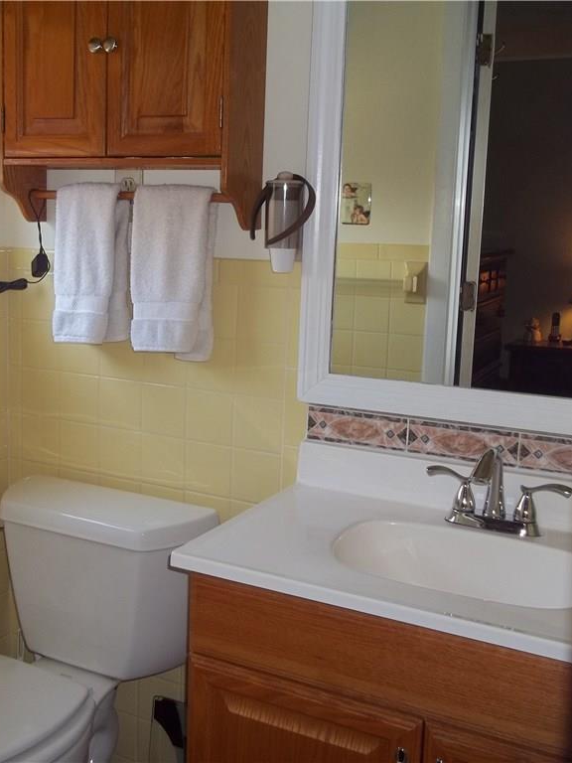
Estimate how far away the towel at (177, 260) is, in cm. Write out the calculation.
Endpoints: (172, 184), (168, 353)
True size: about 33.4 cm
Size in pixels = sqrt((172 - 168)^2 + (353 - 184)^2) = 169 px
Focal length: about 940 px
Distance = focal length * true size / size in pixels = 940 * 33.4 / 169 = 185.8 cm
